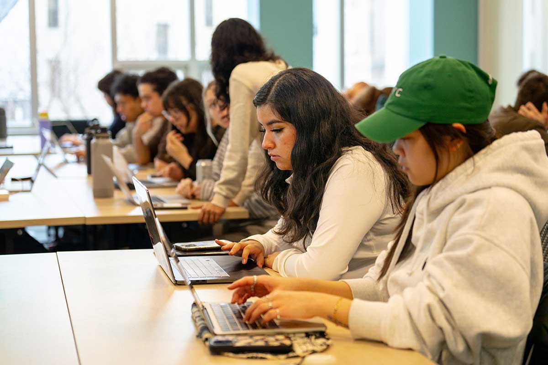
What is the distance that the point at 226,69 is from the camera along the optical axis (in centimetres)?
301

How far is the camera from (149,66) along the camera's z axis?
7.48m

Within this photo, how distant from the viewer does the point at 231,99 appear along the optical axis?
2.86 metres

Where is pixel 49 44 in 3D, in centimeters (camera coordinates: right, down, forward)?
(-242, -148, 720)

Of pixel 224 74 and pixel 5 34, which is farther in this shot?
pixel 5 34

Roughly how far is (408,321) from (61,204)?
208cm

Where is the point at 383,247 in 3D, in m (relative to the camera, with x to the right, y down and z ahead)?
(0.29, 0.17, 1.78)

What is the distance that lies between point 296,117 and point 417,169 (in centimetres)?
60

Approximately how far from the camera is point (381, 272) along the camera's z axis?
4.66 feet

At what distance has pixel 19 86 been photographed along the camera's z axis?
284 inches

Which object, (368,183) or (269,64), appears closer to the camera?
(368,183)

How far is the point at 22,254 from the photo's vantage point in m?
1.96

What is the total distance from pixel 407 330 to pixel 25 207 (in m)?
2.03

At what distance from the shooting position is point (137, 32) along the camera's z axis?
7.43m

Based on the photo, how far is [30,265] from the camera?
1.83m

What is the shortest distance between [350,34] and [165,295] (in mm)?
6758

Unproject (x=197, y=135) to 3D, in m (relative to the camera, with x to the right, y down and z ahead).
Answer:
(-0.42, -0.26, 3.73)

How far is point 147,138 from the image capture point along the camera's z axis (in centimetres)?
469

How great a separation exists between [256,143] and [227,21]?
0.58 m

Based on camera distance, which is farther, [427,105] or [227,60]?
[227,60]

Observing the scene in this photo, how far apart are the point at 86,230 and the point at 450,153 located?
6.78 feet

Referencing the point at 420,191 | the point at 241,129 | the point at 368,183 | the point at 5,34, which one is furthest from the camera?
the point at 5,34

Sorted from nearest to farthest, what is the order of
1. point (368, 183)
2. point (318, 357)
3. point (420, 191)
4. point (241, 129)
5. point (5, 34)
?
1. point (318, 357)
2. point (420, 191)
3. point (368, 183)
4. point (241, 129)
5. point (5, 34)
